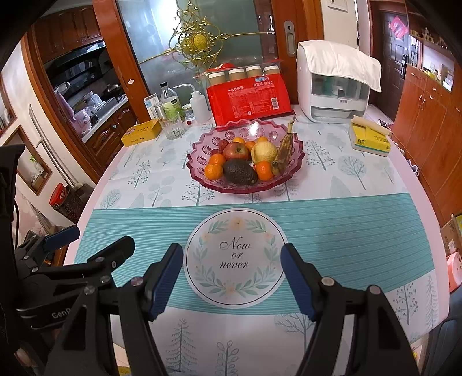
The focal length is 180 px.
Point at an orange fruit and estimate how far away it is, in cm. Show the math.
Pixel: (212, 171)
Endpoints: (204, 172), (223, 172)
Size in pixels = 223 − 204 = 19 px
Physical size ≈ 4.1 cm
Distance from the camera = focal length × physical size ÷ size in pixels = 180 × 4.1 ÷ 19 = 38.8 cm
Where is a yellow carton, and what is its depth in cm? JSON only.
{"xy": [146, 131], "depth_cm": 63.3}
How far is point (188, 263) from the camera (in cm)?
32.5
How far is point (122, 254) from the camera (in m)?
0.118
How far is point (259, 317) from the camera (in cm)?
24.4
